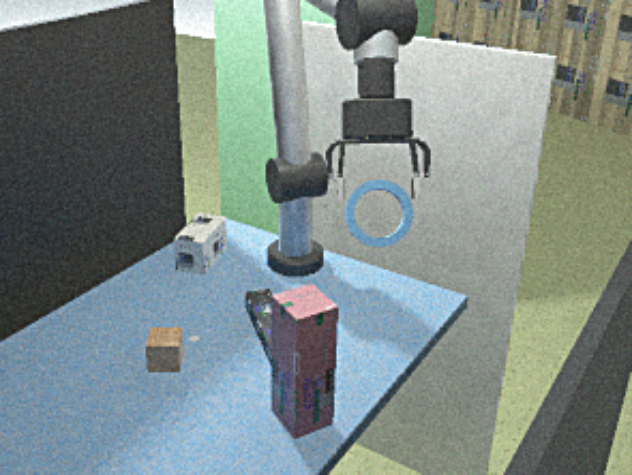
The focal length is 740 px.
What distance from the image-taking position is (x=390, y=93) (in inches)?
44.63

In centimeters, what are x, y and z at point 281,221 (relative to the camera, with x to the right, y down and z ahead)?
(-7.0, -3.3, 148.5)

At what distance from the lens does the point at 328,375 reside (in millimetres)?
1078

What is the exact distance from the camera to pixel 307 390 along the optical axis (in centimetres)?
106.7

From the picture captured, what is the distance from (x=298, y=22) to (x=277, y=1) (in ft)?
0.188

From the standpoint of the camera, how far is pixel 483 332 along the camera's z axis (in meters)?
1.867

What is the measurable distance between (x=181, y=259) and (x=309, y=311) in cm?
55.3

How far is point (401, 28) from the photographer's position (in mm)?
1133

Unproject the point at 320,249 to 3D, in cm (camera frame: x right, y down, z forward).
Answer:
(0.8, 2.3, 154.1)

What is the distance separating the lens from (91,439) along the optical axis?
1.081m

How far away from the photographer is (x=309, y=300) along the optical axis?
3.418ft

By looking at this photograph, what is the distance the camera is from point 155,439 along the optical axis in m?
1.086

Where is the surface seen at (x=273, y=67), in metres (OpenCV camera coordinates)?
(-0.082, -0.324, 1.388)

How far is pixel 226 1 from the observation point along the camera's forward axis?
253.1 cm

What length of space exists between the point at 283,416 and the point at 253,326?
0.263 m
